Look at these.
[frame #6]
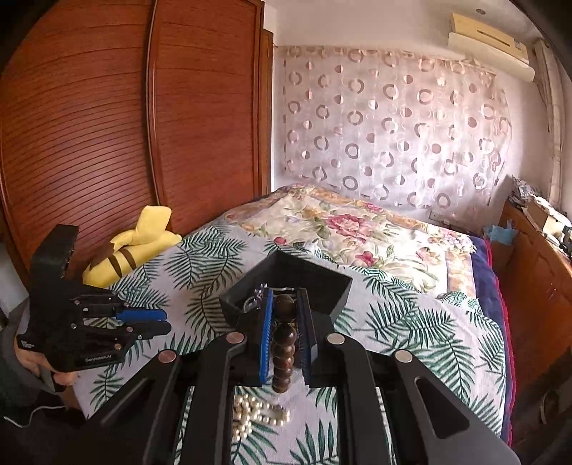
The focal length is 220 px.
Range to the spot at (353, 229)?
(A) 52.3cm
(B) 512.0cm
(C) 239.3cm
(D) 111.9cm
D
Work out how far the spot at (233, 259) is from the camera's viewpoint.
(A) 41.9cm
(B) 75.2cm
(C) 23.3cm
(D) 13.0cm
A
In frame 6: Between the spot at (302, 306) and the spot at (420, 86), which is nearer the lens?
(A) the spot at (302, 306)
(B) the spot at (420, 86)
A
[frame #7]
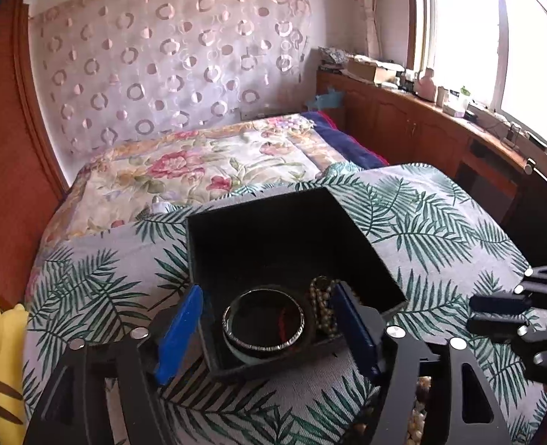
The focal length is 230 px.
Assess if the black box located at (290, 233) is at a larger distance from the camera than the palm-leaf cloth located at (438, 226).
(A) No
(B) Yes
A
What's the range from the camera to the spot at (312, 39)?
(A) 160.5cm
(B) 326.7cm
A
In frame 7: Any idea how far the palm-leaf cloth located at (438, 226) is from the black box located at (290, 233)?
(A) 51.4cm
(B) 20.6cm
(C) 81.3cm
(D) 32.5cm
B
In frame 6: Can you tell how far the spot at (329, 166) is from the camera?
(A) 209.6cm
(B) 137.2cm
A
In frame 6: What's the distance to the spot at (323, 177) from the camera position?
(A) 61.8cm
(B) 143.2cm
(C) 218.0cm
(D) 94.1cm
C
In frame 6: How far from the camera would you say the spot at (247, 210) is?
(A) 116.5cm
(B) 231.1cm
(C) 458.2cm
A
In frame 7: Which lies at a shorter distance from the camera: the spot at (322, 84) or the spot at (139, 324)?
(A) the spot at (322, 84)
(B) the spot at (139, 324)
B
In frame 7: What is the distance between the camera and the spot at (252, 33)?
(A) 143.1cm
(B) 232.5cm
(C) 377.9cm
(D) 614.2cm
A
